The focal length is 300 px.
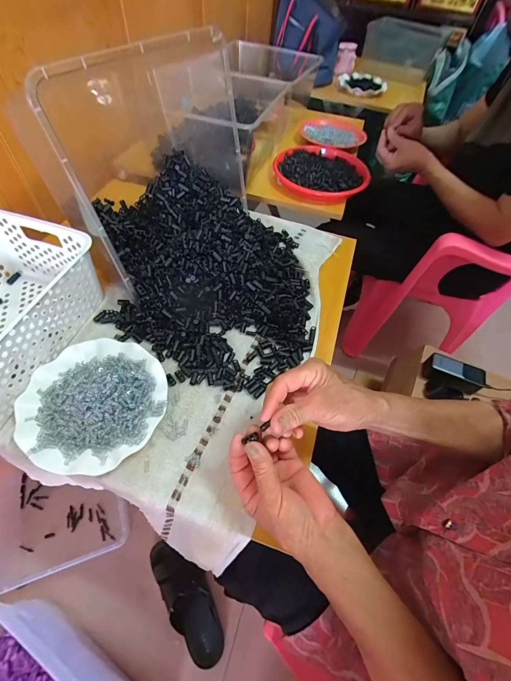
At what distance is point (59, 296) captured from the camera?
40.1 cm

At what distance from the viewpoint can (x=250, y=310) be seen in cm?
50.4

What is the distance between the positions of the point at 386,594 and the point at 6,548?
2.763 ft

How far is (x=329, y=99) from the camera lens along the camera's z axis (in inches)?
47.27

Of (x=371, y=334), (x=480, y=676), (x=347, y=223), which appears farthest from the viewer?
(x=371, y=334)

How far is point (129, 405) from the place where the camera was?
0.381m

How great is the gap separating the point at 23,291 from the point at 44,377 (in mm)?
199

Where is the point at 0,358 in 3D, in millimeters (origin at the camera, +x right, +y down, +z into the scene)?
(-293, 22, 337)

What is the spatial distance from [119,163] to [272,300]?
1.986 feet

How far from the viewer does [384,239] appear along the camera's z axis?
93.7cm

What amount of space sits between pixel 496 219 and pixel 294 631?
82.6cm

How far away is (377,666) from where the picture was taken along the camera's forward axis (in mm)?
253

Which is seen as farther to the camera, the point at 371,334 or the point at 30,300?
the point at 371,334

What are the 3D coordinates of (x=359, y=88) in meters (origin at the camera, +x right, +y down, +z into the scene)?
(0.383, -0.933, 1.166)

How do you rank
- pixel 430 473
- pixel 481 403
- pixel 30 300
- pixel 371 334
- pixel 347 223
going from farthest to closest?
pixel 371 334, pixel 347 223, pixel 30 300, pixel 430 473, pixel 481 403

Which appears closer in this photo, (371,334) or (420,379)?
(420,379)

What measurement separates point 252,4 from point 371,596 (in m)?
2.208

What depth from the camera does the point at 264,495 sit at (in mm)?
289

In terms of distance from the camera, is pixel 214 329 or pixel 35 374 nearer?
pixel 35 374

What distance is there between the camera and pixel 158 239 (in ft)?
1.771

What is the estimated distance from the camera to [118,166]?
785 millimetres

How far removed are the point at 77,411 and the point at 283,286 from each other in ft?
1.185

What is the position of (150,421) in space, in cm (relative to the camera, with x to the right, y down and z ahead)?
(-13.5, 10.4, 37.8)
